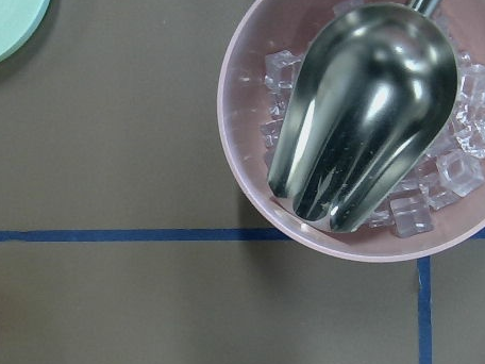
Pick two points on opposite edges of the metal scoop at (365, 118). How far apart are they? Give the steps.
Real size ≈ 14.4 cm
Endpoints: (328, 225), (406, 5)
Size in pixels = √((406 - 328)² + (225 - 5)²) = 233 px
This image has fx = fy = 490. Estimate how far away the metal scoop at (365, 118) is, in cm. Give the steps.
Distance = focal length × real size / size in pixels = 490 × 14.4 / 233 = 30.3 cm
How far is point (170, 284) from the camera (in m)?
0.41
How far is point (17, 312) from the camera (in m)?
0.42
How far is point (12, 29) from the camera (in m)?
0.43
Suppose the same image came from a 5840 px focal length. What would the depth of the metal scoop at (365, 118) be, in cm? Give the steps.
Distance = focal length × real size / size in pixels = 5840 × 14.4 / 233 = 360.9 cm
